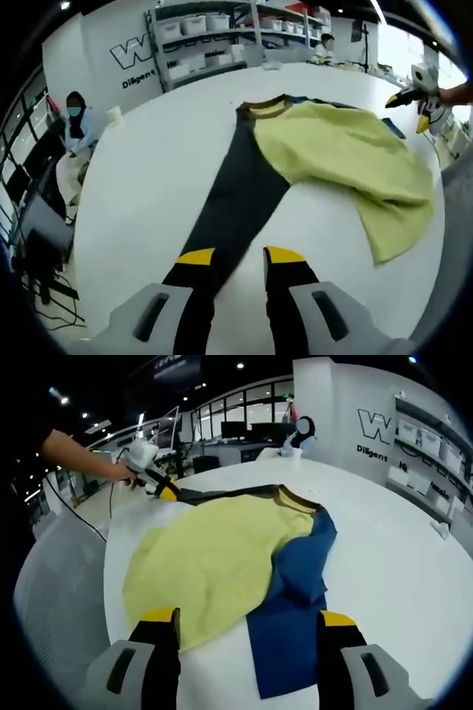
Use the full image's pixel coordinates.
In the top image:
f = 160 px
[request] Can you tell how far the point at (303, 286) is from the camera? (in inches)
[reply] ~2.4 in
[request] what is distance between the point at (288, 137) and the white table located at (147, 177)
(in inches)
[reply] ~9.7 in
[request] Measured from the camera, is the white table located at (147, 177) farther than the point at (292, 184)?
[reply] yes
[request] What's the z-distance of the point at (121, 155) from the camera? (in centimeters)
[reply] ~33.2 cm
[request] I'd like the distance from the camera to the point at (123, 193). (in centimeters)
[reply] ~22.8 cm
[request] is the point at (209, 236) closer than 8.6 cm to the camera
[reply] no
